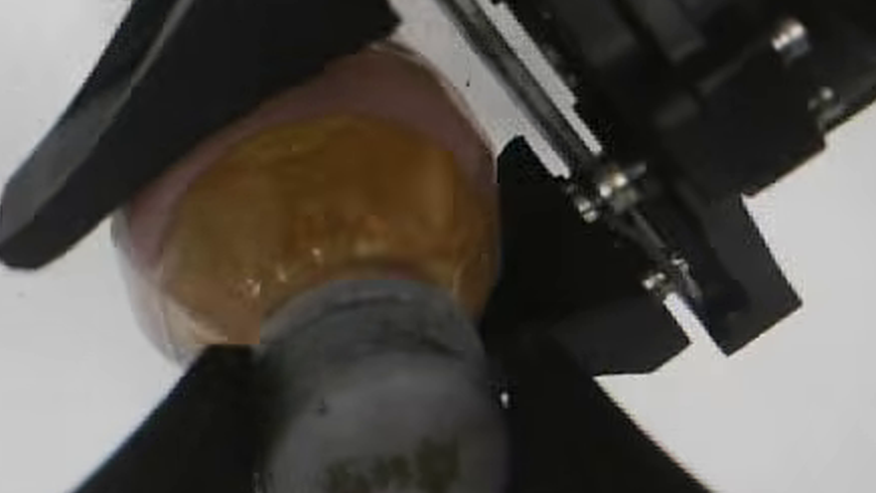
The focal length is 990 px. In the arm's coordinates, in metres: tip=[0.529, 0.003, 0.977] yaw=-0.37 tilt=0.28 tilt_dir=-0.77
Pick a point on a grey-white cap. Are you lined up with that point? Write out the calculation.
Grey-white cap: pixel (379, 451)
Where the gripper would land: (383, 417)
Error right in the picture ≈ -0.005 m
Error up in the picture ≈ 0.009 m (measured in the arm's xy plane; from this camera angle, the point appears below the landing spot)
Picture right, in the arm's axes = (cos(yaw), sin(yaw)) = (cos(-0.37), sin(-0.37)) = (0.932, -0.362)
Picture up, in the arm's axes = (-sin(yaw), cos(yaw)) = (0.362, 0.932)
Move = error right × picture right + error up × picture up = -0.005 × (0.932, -0.362) + 0.009 × (0.362, 0.932) = (-0.001, 0.010) m
New position = tip + move = (0.529, 0.003) + (-0.001, 0.010) = (0.528, 0.013) m
Distance to move = √((-0.001)² + 0.010²) = 0.010 m
Lined up (within 0.02 m)? 0.010 < 0.02, so yes
